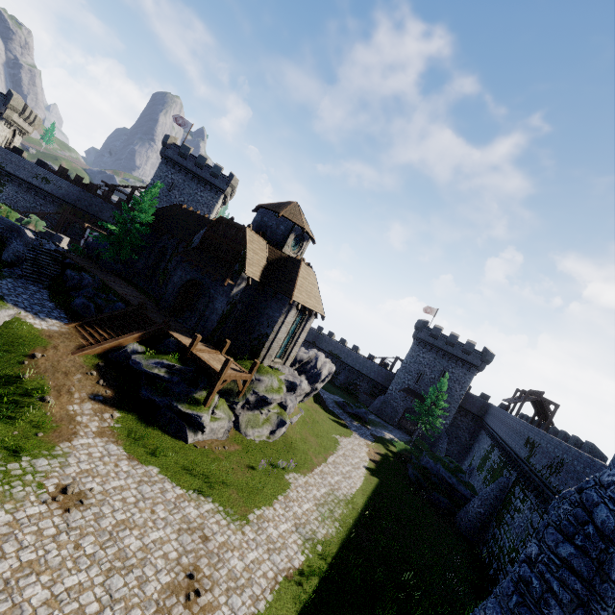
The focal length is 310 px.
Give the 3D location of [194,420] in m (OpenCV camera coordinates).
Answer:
(-6.47, 6.47, 17.62)

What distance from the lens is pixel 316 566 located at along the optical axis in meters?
13.1

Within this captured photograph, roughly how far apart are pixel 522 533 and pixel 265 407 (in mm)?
17565

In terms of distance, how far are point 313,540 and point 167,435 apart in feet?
30.5

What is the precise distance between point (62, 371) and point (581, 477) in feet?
85.5

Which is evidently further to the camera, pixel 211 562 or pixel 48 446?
pixel 48 446

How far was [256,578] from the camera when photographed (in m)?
11.6

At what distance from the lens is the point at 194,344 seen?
19547 millimetres

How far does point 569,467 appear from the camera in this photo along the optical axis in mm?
16094

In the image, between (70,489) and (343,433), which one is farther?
(343,433)

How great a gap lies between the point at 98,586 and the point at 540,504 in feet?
72.8

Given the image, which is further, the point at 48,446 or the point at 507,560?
the point at 507,560

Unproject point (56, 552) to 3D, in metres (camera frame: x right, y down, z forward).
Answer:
(-7.48, 7.28, 9.15)

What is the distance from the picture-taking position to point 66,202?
4469 cm

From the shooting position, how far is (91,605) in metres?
8.38

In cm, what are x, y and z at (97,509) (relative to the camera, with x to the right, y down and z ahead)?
(-751, 724, 1100)

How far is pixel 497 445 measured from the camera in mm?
33156

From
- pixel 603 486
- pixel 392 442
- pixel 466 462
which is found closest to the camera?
pixel 603 486

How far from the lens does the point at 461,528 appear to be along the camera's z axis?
24766mm

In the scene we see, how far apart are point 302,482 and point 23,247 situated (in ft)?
88.3

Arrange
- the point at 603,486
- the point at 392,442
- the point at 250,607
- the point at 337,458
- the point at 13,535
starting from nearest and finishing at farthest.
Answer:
1. the point at 603,486
2. the point at 13,535
3. the point at 250,607
4. the point at 337,458
5. the point at 392,442

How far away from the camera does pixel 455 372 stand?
47000 mm

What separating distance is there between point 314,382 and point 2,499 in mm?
22509
